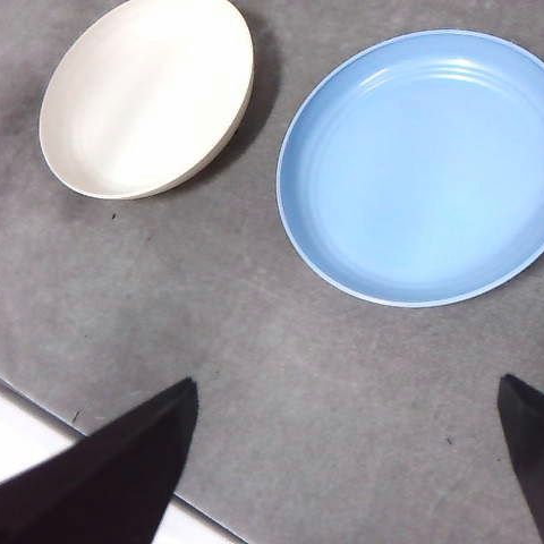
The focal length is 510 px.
can u tell if the white plate at x=147, y=96 is left or right of gripper
A. right B. left

B

To get the tool pointing straight at the blue plate at x=431, y=167, which way do I go and by how much?
A. right by 2.3 inches; up by 0.4 inches B. left by 2.3 inches; up by 0.4 inches

A

How much does the wrist need to advance for the fingertips to be even with the white plate at x=147, y=96?
A. 14.4 inches B. 46.4 inches C. 25.8 inches

A

